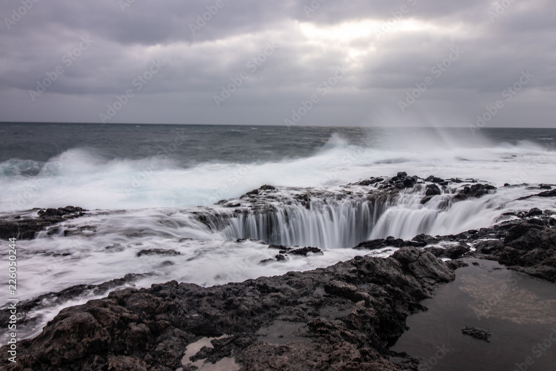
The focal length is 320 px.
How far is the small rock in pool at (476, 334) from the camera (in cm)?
375.8
